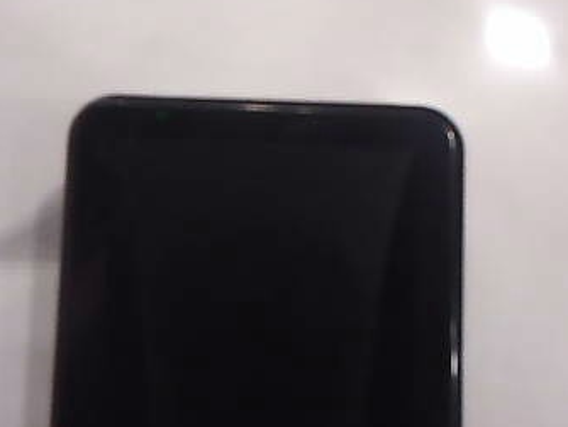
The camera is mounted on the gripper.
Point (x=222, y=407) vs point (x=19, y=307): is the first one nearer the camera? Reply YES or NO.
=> YES
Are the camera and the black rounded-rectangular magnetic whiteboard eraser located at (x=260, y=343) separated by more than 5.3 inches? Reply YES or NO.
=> NO
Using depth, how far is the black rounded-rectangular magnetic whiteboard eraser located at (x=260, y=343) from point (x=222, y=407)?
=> about 0.3 inches
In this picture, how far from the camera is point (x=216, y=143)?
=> about 3.7 inches
